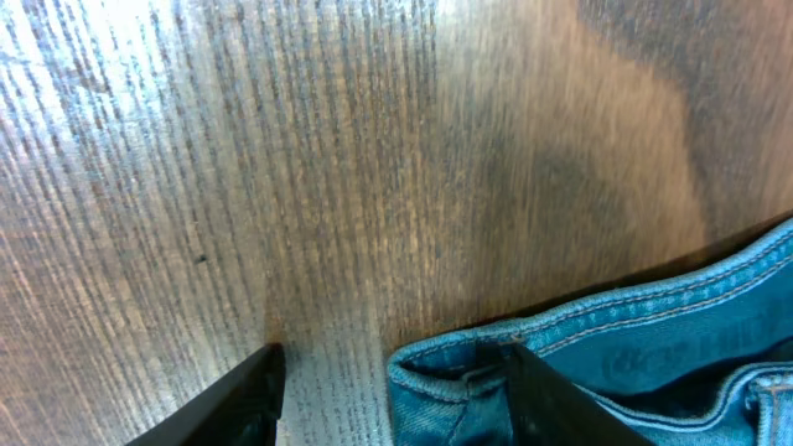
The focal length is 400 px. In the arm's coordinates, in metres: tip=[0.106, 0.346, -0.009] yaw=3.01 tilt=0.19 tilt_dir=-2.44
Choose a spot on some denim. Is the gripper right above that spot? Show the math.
Denim: at (628, 340)
Going straight down, the gripper lands at: (390, 352)
Gap right in the image: about 0.060 m
Gap up in the image: about 0.003 m
Image right, in the arm's axes = (cos(yaw), sin(yaw)) = (cos(3.01), sin(3.01)) = (-0.991, 0.131)
Image up, in the arm's axes = (-sin(yaw), cos(yaw)) = (-0.131, -0.991)
Move = gap right * image right + gap up * image up = 0.060 * (-0.991, 0.131) + 0.003 * (-0.131, -0.991) = (-0.060, 0.005) m
Target = tip + move = (0.106, 0.346) + (-0.060, 0.005) = (0.046, 0.351) m
Distance to move = sqrt((-0.060)^2 + 0.005^2) = 0.060 m
Lined up (within 0.02 m)? 0.060 >= 0.02, so no
